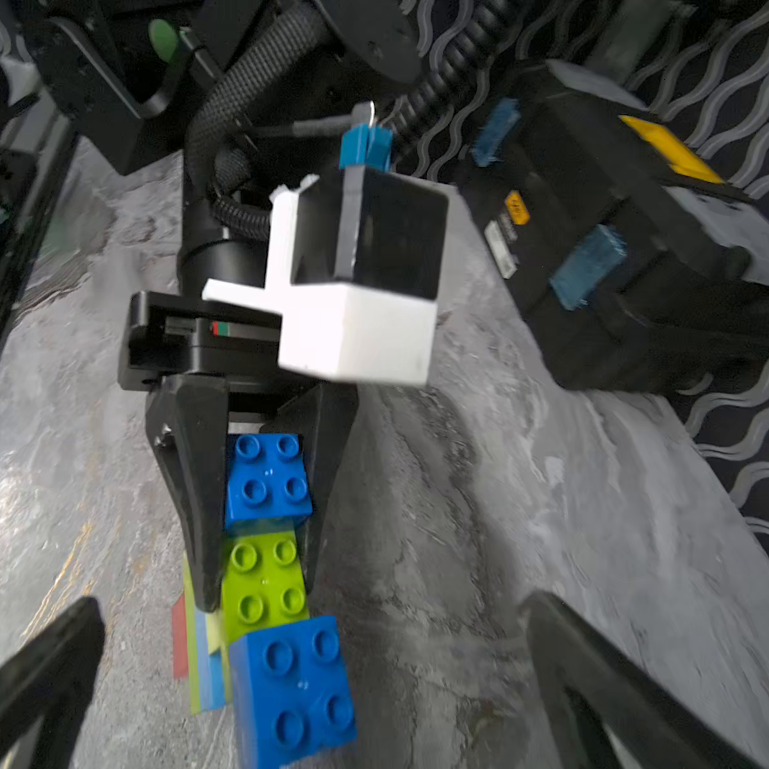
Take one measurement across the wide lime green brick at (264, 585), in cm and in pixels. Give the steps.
Real size ~ 2.9 cm
Opposite edges: (222, 592), (302, 579)
Size in pixels = sqrt((302 - 222)**2 + (592 - 579)**2) = 81 px
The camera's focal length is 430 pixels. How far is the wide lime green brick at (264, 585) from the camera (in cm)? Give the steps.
Distance from the camera = focal length * real size / size in pixels = 430 * 2.9 / 81 = 15.4 cm
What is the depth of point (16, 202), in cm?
41.2
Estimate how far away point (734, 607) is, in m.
0.390
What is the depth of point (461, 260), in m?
0.581
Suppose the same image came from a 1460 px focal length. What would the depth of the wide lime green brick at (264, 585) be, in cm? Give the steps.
Distance from the camera = focal length * real size / size in pixels = 1460 * 2.9 / 81 = 52.3 cm
